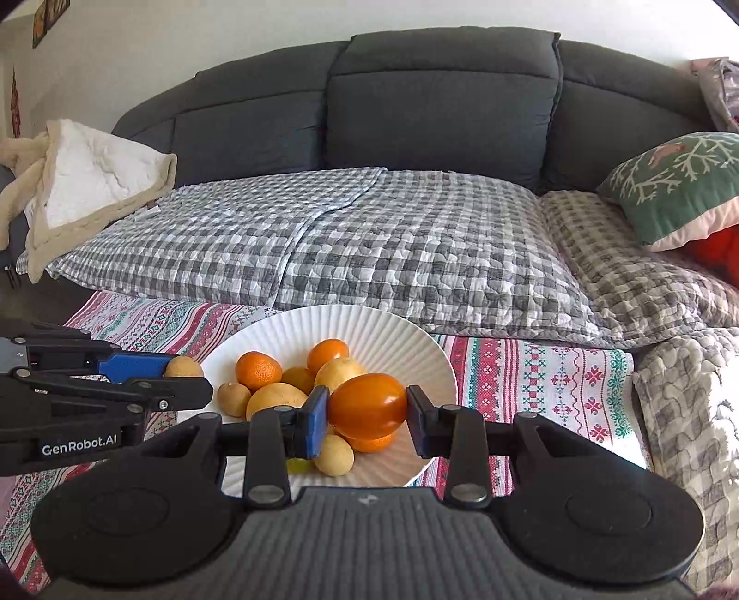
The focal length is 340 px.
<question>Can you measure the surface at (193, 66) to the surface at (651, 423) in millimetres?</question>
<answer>1612</answer>
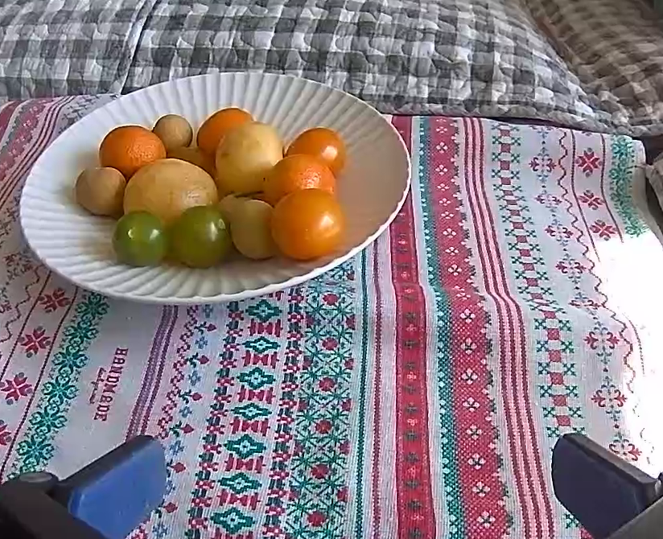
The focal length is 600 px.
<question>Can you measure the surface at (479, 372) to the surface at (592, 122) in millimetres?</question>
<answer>219</answer>
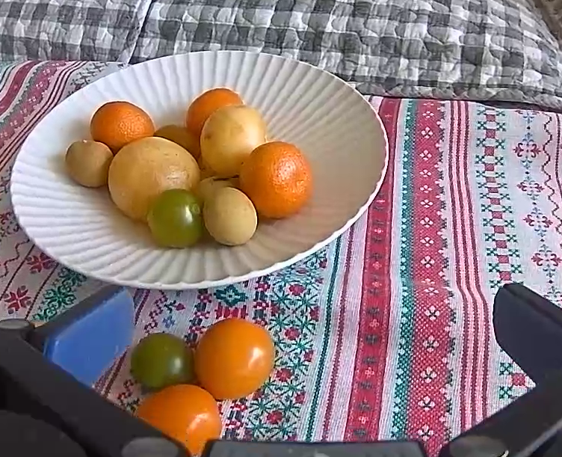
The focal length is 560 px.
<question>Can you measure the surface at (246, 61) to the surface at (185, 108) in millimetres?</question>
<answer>53</answer>
